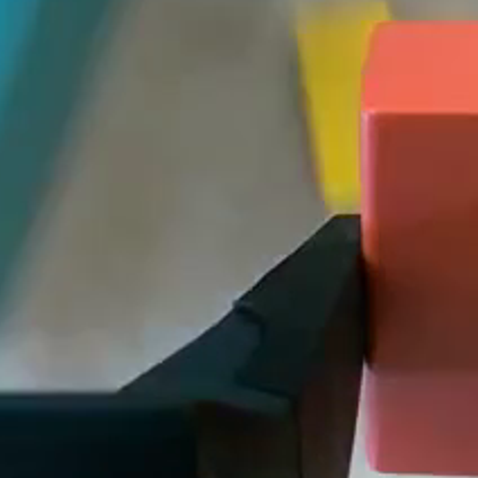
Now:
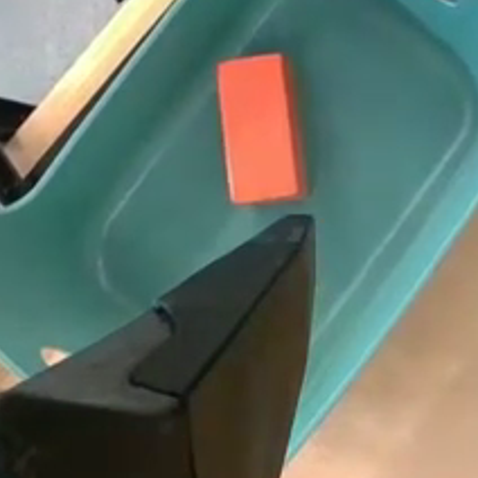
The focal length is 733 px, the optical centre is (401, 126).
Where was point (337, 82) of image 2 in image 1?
out of view
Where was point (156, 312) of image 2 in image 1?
on the gripper
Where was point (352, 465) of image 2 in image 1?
hidden
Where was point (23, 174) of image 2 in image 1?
out of view
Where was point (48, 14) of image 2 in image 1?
out of view
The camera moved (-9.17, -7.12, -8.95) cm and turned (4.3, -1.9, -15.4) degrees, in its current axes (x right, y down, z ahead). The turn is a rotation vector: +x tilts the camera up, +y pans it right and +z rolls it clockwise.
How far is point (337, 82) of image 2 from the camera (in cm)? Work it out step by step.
Match in image 1: out of view, so can't triangulate
Depth: about 33.3 cm
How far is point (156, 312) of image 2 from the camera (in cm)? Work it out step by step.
Match in image 1: it moves with the camera, so can't triangulate
Depth: about 7.4 cm
